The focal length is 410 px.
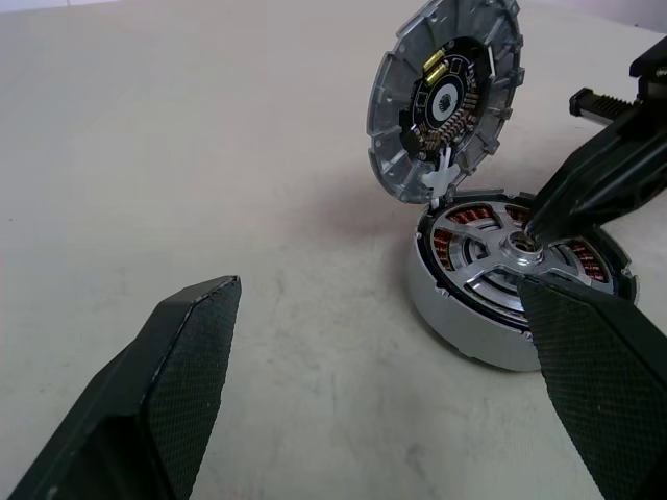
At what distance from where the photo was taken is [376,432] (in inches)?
5.77

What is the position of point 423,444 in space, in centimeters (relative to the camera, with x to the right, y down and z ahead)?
(3.1, 6.8, 14.4)

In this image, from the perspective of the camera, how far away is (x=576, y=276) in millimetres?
167

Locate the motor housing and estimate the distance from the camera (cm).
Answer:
(459, 324), 15.7 cm

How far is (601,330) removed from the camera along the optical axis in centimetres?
7.1

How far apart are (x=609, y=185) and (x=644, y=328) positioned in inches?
4.08

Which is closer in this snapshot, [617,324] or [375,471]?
[617,324]

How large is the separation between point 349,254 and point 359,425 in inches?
3.47

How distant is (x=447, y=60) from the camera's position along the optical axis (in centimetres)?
15.7

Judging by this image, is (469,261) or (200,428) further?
(469,261)

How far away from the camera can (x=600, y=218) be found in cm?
16.0

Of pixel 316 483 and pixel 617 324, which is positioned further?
pixel 316 483

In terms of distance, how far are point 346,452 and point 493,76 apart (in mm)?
163

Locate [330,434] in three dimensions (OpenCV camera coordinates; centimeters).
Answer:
(-0.1, 6.5, 14.5)

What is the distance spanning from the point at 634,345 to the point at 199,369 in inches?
2.90

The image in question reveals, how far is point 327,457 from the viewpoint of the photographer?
0.14 metres

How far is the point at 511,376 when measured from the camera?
0.17m

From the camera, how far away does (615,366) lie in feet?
0.22
